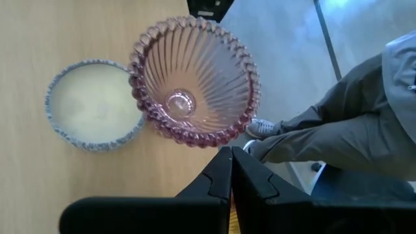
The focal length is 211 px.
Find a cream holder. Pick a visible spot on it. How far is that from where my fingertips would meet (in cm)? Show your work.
Where the fingertips would meet: pixel (229, 156), depth ≈ 11.0 cm
Cream holder: pixel (94, 103), depth ≈ 14.9 cm
Forward = object depth - fingertip depth = 14.9 - 11.0 = 3.9 cm
Right of the fingertips ≈ -9.2 cm
Down from the fingertips ≈ -3.0 cm
Distance = √(forward² + right² + down²) = √(3.9² + (-9.2)² + (-3.0)²) = 10.4 cm
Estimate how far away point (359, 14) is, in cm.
211.5
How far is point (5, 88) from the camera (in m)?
0.15
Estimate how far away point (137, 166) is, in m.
0.17
